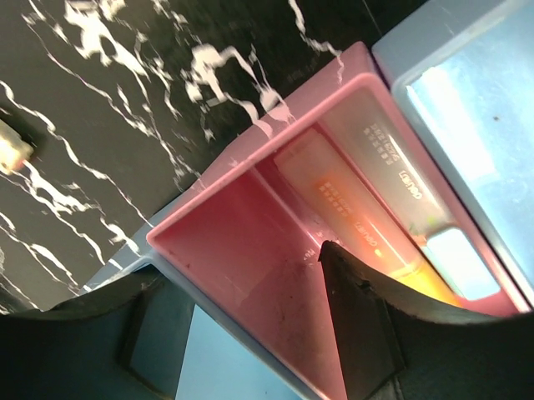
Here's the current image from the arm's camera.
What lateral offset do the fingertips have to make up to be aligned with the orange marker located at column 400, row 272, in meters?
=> Close to 0.066 meters to the right.
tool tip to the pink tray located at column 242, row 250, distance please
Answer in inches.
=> About 1.1 inches from the pink tray located at column 242, row 250.
